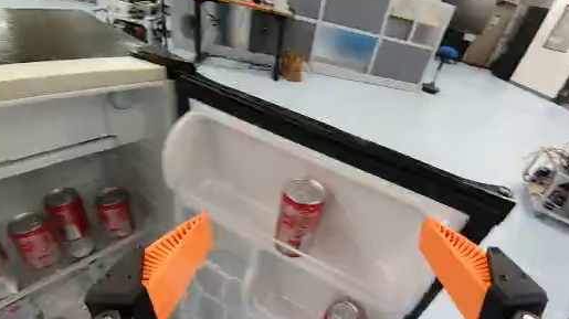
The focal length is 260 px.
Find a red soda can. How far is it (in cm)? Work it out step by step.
Position in the image: (115, 216)
Endpoints: (110, 188), (119, 237)
Size in the image = √((119 − 110)² + (237 − 188)²) = 50 px
Physical size ≈ 10.9 cm
Distance = focal length × physical size ÷ size in the image = 260 × 10.9 ÷ 50 = 56.7 cm
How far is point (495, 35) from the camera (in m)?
7.051
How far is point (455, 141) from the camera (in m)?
2.673
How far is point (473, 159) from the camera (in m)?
2.392
